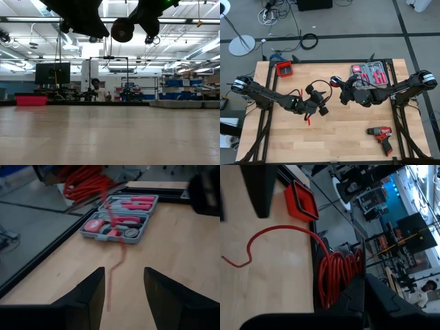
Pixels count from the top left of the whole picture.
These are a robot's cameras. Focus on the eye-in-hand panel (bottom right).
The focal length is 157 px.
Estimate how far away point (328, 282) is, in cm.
11.8
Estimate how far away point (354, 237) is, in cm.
394.3
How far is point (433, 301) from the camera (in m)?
4.069
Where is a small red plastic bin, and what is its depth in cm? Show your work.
Pixel: (290, 204)
Opposite edges: (296, 180), (305, 221)
Span in pixels = √((305 - 296)² + (221 - 180)²) = 42 px
Actual span ≈ 13.6 cm
Distance = focal length × actual span / span in pixels = 157 × 13.6 / 42 = 50.8 cm
